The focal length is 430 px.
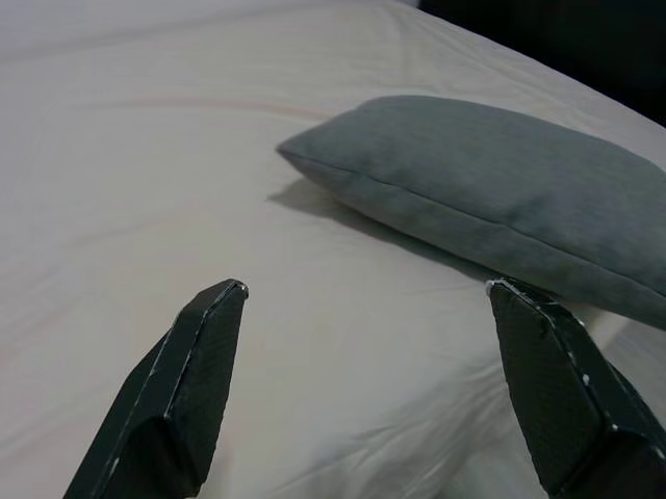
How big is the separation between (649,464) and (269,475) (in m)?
0.247

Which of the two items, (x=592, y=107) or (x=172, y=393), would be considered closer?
(x=172, y=393)

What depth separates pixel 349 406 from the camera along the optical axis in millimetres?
302

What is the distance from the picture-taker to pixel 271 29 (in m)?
0.810

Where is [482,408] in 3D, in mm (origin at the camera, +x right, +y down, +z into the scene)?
(132, 143, 377)

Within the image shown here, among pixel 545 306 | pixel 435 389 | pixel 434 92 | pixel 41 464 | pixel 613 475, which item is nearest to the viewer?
pixel 613 475

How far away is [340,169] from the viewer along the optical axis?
0.398 m

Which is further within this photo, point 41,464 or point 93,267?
point 93,267

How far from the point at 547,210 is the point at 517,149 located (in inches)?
2.78

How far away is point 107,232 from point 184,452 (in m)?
0.360

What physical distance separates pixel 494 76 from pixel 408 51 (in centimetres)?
17.0

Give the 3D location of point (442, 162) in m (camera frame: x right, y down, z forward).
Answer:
(0.096, -0.076, 0.375)

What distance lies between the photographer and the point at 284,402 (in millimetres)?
293

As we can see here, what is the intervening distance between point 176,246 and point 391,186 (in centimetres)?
20.3

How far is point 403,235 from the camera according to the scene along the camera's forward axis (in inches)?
17.04

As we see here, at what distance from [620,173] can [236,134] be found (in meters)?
0.417

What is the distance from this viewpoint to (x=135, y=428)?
2.51 inches

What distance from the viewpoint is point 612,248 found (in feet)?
1.138

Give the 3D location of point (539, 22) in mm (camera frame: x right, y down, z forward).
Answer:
(433, -479, 886)

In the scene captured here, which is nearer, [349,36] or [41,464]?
[41,464]

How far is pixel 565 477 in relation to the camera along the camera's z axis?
0.074m

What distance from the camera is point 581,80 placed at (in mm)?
863

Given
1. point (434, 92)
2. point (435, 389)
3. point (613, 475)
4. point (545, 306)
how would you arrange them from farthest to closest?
point (434, 92) > point (435, 389) > point (545, 306) > point (613, 475)
